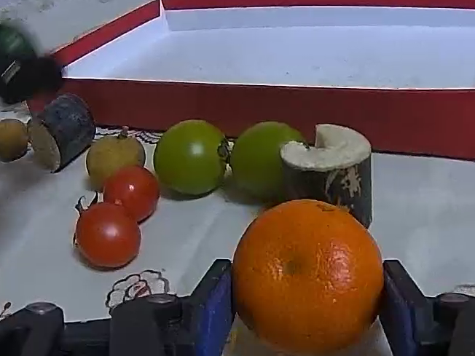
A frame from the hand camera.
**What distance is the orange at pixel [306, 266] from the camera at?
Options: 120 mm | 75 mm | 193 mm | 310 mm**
120 mm

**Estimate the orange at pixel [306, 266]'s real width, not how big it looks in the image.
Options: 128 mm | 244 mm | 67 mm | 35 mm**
35 mm

